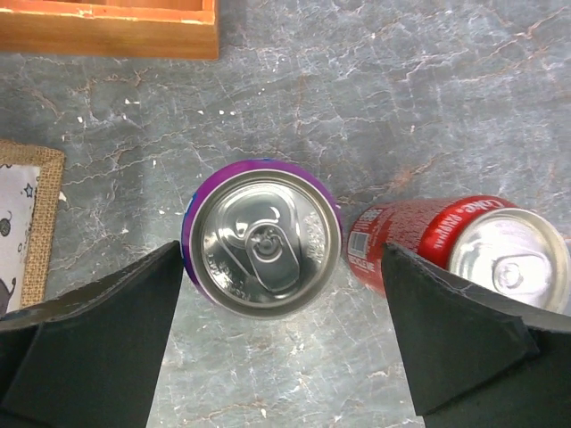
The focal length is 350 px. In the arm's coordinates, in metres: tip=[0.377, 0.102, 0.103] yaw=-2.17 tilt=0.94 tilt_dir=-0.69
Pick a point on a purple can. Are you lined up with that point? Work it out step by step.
Purple can: pixel (261, 242)
Spot straight below the gripper: (281, 254)
Error right in the image ≈ -0.010 m
Error up in the image ≈ 0.005 m
Image right, in the arm's axes = (cos(yaw), sin(yaw)) = (cos(-2.17), sin(-2.17)) = (-0.564, -0.826)
Image up, in the arm's axes = (-sin(yaw), cos(yaw)) = (0.826, -0.564)
Move = error right × image right + error up × image up = -0.010 × (-0.564, -0.826) + 0.005 × (0.826, -0.564) = (0.010, 0.005) m
Goal = tip + move = (0.377, 0.102) + (0.010, 0.005) = (0.387, 0.107) m
Distance to move = √(0.010² + 0.005²) = 0.011 m
Lined up (within 0.02 m)? 0.011 < 0.02, so yes
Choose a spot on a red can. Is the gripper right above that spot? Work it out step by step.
Red can: pixel (419, 234)
Spot straight below the gripper: (281, 254)
Error right in the image ≈ 0.059 m
Error up in the image ≈ 0.008 m
Image right, in the arm's axes = (cos(yaw), sin(yaw)) = (cos(-2.17), sin(-2.17)) = (-0.564, -0.826)
Image up, in the arm's axes = (-sin(yaw), cos(yaw)) = (0.826, -0.564)
Move = error right × image right + error up × image up = 0.059 × (-0.564, -0.826) + 0.008 × (0.826, -0.564) = (-0.027, -0.053) m
Goal = tip + move = (0.377, 0.102) + (-0.027, -0.053) = (0.350, 0.049) m
Distance to move = √((-0.027)² + (-0.053)²) = 0.059 m
Lined up (within 0.02 m)? 0.059 ≥ 0.02, so no
